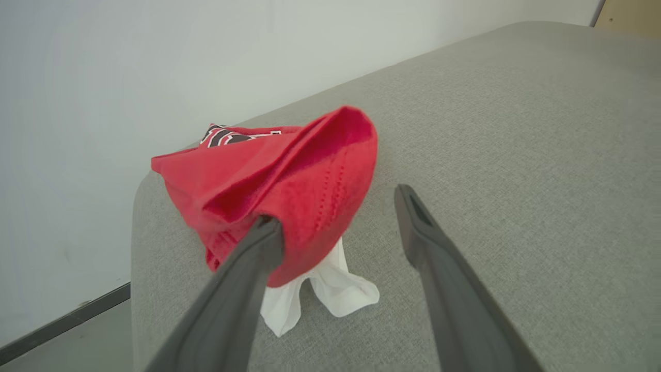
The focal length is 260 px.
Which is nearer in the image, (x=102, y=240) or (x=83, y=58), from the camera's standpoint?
(x=83, y=58)

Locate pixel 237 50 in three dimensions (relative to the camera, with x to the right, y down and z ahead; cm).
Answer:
(-14.5, -20.6, 39.1)

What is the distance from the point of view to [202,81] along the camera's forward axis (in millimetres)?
398

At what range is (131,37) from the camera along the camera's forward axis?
32.1 centimetres

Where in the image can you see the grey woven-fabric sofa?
(516, 155)

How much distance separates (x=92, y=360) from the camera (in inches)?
17.43

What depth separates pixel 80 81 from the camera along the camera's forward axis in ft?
1.067

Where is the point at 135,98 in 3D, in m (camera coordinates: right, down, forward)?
(-0.293, -0.126, 0.370)

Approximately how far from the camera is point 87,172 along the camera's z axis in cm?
40.4

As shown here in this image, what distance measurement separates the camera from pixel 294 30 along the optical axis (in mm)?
409

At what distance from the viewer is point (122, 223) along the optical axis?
497 mm

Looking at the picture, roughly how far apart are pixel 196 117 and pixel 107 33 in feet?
0.505

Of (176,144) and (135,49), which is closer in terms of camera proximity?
(135,49)

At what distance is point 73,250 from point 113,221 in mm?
106

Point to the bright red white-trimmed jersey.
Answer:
[310,181]

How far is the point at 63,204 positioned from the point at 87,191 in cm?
4.6

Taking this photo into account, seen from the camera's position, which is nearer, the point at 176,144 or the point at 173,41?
the point at 173,41

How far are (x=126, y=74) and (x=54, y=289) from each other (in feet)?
1.704

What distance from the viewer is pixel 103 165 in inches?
16.11
